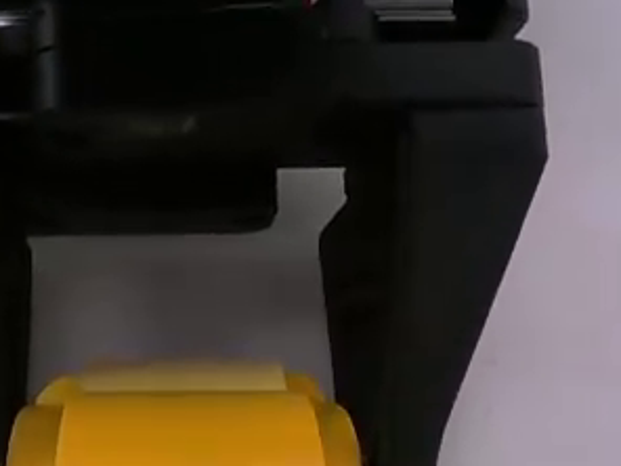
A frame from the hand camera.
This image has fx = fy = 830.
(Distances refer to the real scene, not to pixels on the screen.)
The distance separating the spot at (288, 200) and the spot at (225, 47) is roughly 3.4 inches.
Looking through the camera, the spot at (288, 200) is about 7.5 inches away.
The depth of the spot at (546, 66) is 9.0 inches.
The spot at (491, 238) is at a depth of 4.5 inches.
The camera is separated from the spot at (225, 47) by 4.3 inches.
